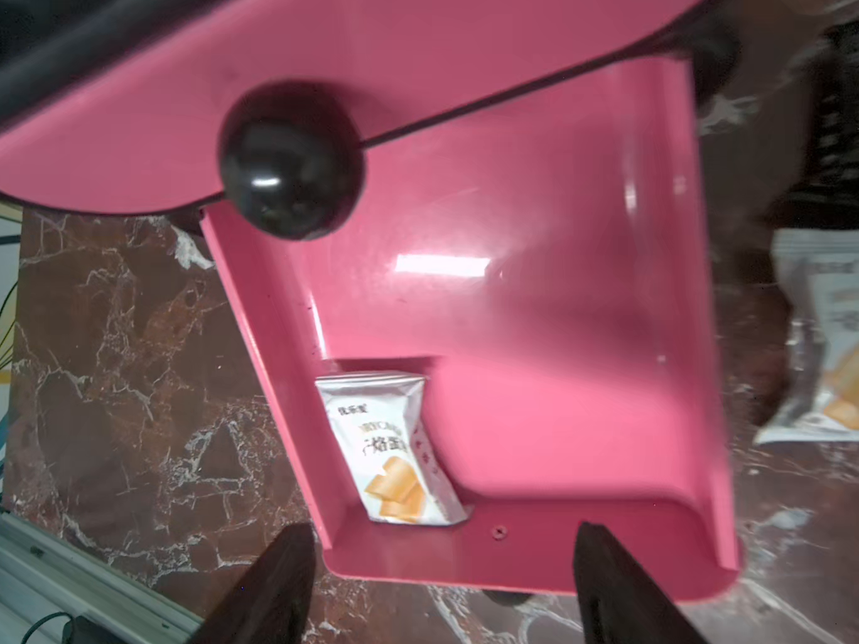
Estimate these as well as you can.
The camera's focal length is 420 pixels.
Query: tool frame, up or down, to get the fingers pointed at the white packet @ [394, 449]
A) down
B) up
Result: A) down
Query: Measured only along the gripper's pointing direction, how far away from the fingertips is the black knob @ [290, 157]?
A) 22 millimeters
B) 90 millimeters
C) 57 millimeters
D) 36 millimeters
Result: A) 22 millimeters
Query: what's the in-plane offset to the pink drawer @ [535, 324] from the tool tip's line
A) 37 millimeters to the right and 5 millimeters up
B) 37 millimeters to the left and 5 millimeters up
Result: A) 37 millimeters to the right and 5 millimeters up
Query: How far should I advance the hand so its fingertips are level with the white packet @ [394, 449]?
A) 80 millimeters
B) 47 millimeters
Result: A) 80 millimeters
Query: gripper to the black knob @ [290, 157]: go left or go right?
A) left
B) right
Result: A) left
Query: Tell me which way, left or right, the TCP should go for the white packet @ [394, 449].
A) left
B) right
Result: A) left
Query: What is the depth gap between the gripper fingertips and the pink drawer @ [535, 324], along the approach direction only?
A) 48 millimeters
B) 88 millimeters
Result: B) 88 millimeters
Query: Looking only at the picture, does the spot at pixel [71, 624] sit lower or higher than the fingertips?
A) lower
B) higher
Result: A) lower
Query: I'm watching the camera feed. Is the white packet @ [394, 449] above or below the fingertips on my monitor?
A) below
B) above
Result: B) above
